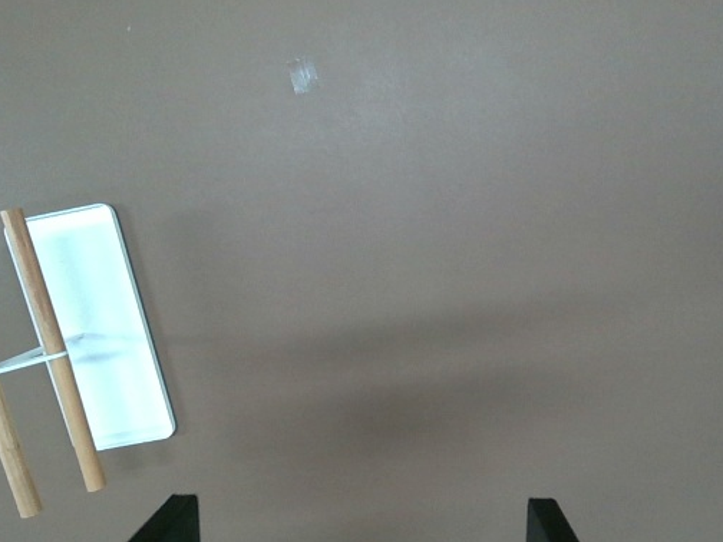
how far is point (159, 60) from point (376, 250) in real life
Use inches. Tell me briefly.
~11 inches
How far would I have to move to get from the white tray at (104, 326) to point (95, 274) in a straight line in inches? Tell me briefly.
It comes to 2 inches.
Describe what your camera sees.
A white, rounded rectangular tray-like object lies at the left of a plain brownish-grey surface, with two wooden rods joined by a white piece over and beside it, and two dark gripper tips show at the bottom edge.
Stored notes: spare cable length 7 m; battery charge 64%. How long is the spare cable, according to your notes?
The spare cable is 7 m long.
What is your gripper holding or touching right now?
Your gripper doesn't appear to be holding anything; there is only bare surface between its tips.
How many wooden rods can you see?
Two wooden rods are visible.
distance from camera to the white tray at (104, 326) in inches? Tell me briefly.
22 inches.
